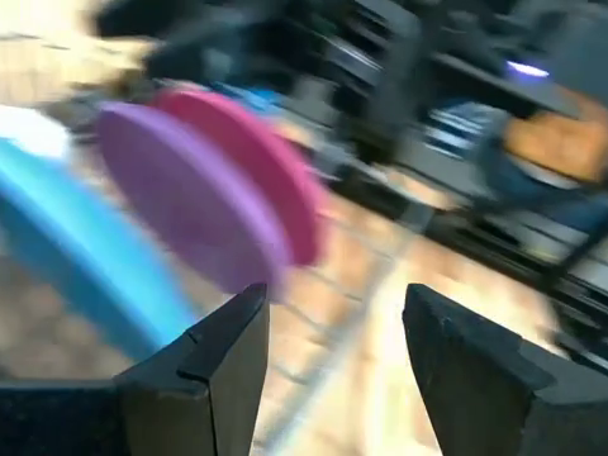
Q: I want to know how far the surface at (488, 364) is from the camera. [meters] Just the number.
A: 0.066
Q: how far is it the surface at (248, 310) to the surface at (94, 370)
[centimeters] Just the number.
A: 28.9
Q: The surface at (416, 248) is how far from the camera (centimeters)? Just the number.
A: 59.5
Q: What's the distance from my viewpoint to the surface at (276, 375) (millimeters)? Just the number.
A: 367
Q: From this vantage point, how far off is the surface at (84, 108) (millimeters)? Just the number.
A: 559
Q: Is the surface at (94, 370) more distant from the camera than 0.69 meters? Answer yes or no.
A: no
